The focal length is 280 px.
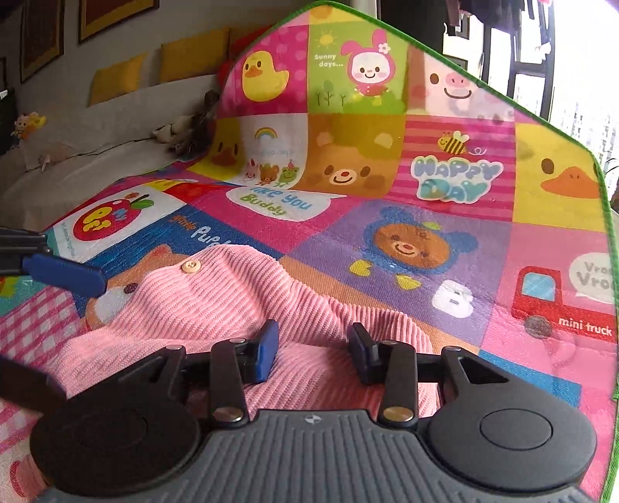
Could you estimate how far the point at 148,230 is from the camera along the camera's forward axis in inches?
12.93

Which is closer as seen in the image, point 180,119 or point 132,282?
point 132,282

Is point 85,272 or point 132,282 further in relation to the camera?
point 132,282

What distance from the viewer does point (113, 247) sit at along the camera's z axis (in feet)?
0.976

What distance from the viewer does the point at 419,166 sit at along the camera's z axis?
424 millimetres

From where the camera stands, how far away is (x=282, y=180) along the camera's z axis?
576mm

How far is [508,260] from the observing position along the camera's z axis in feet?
0.839

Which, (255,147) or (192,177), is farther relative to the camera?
(192,177)

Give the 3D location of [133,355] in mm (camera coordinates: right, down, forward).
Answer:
(-80, 41, 105)

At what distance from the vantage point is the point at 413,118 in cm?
43.8

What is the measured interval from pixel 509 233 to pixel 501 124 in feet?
0.695

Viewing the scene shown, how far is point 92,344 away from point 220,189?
0.338 meters

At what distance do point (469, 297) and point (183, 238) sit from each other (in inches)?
11.98

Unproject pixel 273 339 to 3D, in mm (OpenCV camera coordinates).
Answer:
(-18, 35, 125)

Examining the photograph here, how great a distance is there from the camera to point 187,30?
1034 millimetres

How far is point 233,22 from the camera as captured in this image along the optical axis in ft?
3.343

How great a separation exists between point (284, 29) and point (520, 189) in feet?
1.726

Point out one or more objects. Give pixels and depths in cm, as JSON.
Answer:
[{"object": "cartoon-printed mat", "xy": [444, 240], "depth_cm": 30.4}, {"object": "garment", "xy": [216, 294], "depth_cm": 15.1}]
